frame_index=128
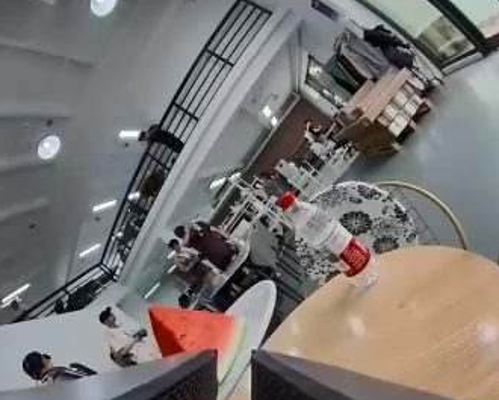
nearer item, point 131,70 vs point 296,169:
Point 131,70.
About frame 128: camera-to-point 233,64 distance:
4.0 m.
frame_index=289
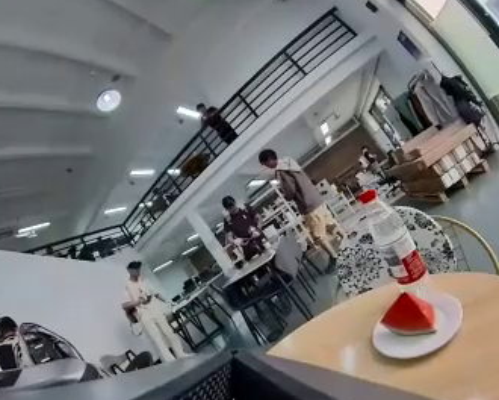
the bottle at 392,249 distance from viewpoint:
0.4 m.
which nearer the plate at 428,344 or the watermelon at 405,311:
The plate.
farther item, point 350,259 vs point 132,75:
Point 132,75.
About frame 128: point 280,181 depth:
6.2 m.
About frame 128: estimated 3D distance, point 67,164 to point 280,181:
5.2 m.
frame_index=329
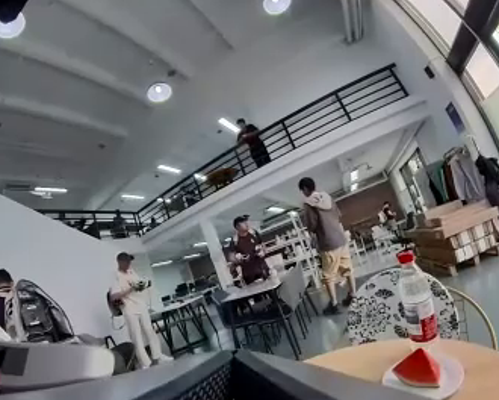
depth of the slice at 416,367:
0.3 m.
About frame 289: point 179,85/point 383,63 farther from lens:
Point 179,85.
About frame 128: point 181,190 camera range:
4.6 m.
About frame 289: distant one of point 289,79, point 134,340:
Point 289,79.
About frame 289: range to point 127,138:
5.0 m.
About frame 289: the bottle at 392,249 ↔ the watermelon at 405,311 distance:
0.1 m.
